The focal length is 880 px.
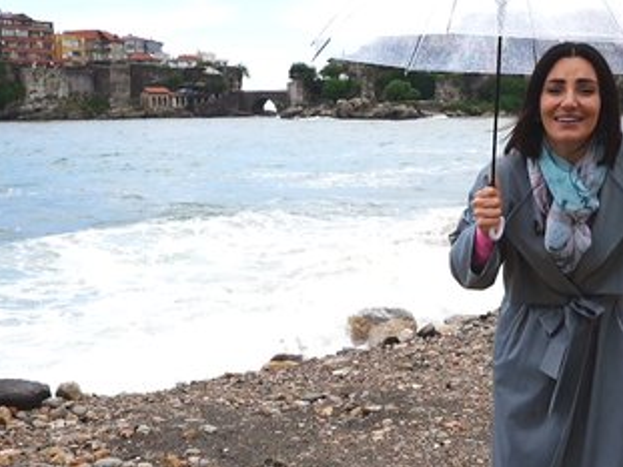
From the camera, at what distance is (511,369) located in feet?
8.37

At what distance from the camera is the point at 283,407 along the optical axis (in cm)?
617

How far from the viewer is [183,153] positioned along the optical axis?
5847cm

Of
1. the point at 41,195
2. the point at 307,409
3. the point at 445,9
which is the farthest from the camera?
the point at 41,195

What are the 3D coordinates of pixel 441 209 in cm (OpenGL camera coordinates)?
(350, 64, -2348)

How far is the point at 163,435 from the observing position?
5688 mm

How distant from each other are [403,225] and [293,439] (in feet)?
48.1

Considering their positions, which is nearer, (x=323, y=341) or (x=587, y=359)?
(x=587, y=359)

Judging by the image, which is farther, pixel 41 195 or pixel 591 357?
pixel 41 195

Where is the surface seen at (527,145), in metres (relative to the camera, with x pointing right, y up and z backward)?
(0.63, 0.26, -2.51)

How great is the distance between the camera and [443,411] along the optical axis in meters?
5.81

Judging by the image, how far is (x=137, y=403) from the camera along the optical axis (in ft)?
22.3

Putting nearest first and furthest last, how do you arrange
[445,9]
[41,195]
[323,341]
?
[445,9] → [323,341] → [41,195]

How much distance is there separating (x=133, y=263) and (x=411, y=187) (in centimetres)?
1632

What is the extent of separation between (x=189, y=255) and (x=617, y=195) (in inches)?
583

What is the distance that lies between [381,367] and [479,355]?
82 cm

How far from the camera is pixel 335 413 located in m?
5.94

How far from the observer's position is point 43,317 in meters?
11.8

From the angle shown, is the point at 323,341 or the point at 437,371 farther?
the point at 323,341

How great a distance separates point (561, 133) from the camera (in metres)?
2.42

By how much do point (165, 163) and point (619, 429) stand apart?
4729cm

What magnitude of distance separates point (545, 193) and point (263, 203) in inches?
967

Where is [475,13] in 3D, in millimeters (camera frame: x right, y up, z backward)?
(561, 754, -2951)
